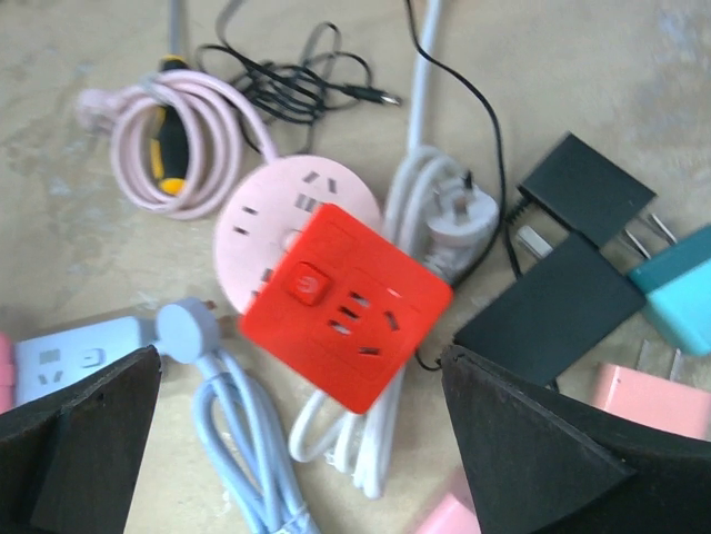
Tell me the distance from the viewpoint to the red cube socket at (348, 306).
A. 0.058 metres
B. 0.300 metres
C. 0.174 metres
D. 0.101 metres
C
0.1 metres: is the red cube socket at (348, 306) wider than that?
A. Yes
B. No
B
